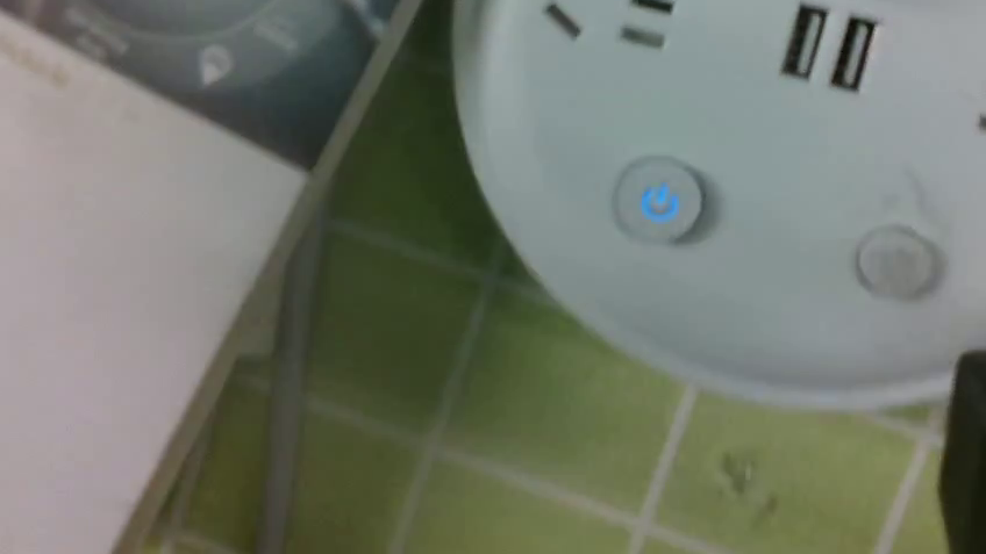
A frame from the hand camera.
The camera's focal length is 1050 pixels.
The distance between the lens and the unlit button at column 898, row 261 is 19 cm.
